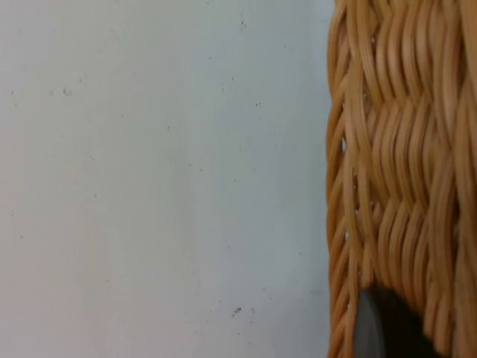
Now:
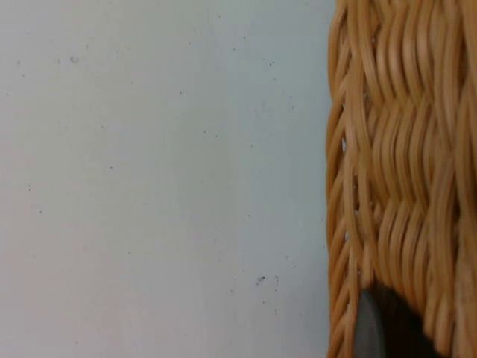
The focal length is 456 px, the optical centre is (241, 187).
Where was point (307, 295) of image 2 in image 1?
[281, 328]
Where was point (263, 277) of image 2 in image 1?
[239, 309]
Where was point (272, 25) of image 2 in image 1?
[258, 67]
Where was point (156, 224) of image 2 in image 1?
[136, 253]
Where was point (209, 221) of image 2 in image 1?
[189, 251]
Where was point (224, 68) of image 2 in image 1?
[211, 105]
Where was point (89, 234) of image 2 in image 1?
[69, 261]
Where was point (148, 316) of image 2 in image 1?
[123, 345]
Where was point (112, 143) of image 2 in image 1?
[99, 173]
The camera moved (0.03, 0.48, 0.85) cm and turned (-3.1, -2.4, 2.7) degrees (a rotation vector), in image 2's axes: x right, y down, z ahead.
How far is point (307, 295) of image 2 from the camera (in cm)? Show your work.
Same point in image 1: (281, 328)
Lens distortion: small
Corrected for the turn = (281, 328) rotated by (3.1, 2.4, -2.7) degrees = (306, 300)
Parallax in y = 300 − 295 = 5 px, too small to triangulate
Depth by eye ≈ 27.8 cm
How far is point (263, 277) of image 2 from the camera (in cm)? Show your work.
Same point in image 1: (239, 309)
Lens distortion: small
Corrected for the turn = (239, 309) rotated by (3.1, 2.4, -2.7) degrees = (263, 283)
Parallax in y = 283 − 277 = 6 px, too small to triangulate
Depth by eye ≈ 26.0 cm
